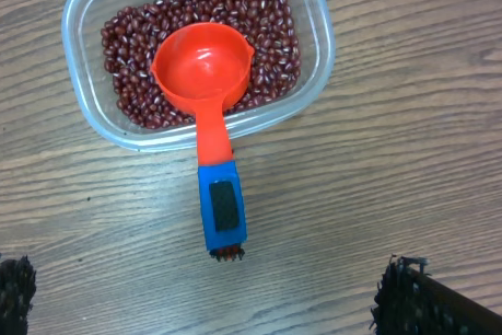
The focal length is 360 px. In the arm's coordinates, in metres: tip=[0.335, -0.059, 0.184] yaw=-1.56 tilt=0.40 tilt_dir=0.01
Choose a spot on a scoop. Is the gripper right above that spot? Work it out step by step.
Scoop: pixel (202, 61)
Going straight down, the gripper lands at: (211, 209)
Offset right in the image ≈ -0.007 m
Offset up in the image ≈ 0.092 m
Image right, in the arm's axes = (cos(yaw), sin(yaw)) = (cos(-1.56), sin(-1.56)) = (0.011, -1.000)
Image up, in the arm's axes = (-sin(yaw), cos(yaw)) = (1.000, 0.011)
Move = offset right × image right + offset up × image up = -0.007 × (0.011, -1.000) + 0.092 × (1.000, 0.011) = (0.092, 0.008) m
Target = tip + move = (0.335, -0.059) + (0.092, 0.008) = (0.427, -0.051) m
Length of the move = √(0.092² + 0.008²) = 0.092 m
Lined up (within 0.02 m)? 0.092 ≥ 0.02, so no
